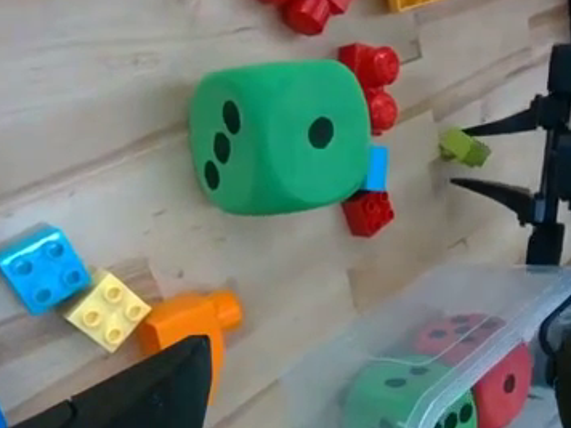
How wide is the green block located at (281, 124) where the fingers would close on it?

roughly 104 millimeters

What's the depth to the green block located at (281, 124)?

roughly 262 millimeters

